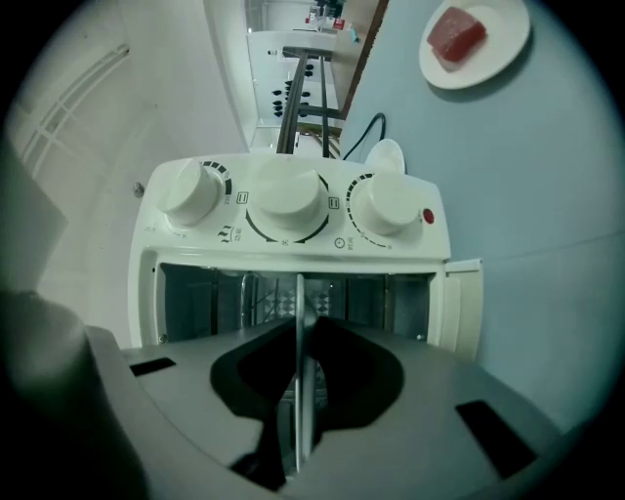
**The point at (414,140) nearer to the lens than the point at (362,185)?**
no

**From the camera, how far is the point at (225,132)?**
205.3cm

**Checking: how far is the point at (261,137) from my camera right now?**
343.9cm

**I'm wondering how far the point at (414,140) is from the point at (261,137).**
471.0cm

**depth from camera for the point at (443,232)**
9.6cm

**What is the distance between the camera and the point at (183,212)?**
6.5cm

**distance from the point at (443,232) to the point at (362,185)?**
7.8cm

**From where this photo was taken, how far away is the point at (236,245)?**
7.6cm

